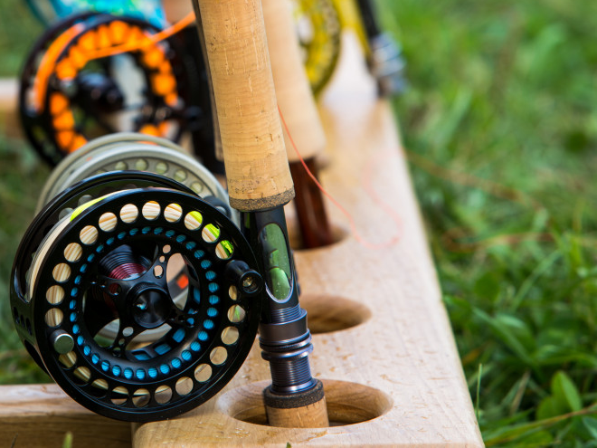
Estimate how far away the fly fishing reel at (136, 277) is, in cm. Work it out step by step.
Edge pixels: (133, 133), (133, 421)
Real span ≈ 12.2 cm
Span in pixels = 421 - 133 = 288 px
Focal length ≈ 3250 px
Depth = focal length · real span / span in pixels = 3250 · 12.2 / 288 = 137.7 cm
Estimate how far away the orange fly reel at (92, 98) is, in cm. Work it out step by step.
Edge pixels: (18, 101), (183, 101)
Real span ≈ 8.0 cm
Span in pixels = 183 - 18 = 165 px
Depth = focal length · real span / span in pixels = 3250 · 8.0 / 165 = 157.6 cm
